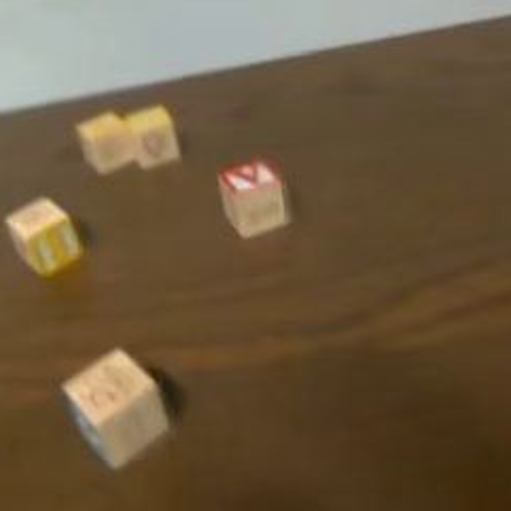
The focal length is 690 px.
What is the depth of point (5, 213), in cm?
47.9
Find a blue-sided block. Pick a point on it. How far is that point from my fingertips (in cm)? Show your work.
Where the fingertips would meet: pixel (174, 413), depth ≈ 9.5 cm
Blue-sided block: pixel (115, 403), depth ≈ 27.8 cm
Ahead = object depth - fingertip depth = 27.8 - 9.5 = 18.3 cm
Right of the fingertips ≈ -2.4 cm
Down from the fingertips ≈ 6.4 cm
Distance = √(ahead² + right² + down²) = √(18.3² + (-2.4)² + 6.4²) = 19.5 cm
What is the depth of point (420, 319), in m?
0.318
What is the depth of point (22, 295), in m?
0.395
